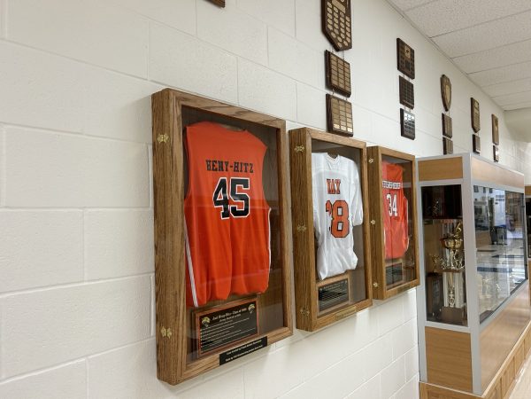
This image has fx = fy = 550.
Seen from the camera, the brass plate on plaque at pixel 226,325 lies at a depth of 1.85 m.
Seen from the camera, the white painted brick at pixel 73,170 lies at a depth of 1.55 m.
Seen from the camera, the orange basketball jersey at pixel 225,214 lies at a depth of 1.84 m.
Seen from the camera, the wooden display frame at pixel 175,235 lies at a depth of 1.67 m.
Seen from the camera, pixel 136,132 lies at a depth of 1.69 m.
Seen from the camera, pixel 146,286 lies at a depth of 1.71 m.
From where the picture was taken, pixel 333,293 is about 2.37 m away.
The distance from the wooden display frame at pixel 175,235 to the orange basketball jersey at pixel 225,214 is 0.22 m.
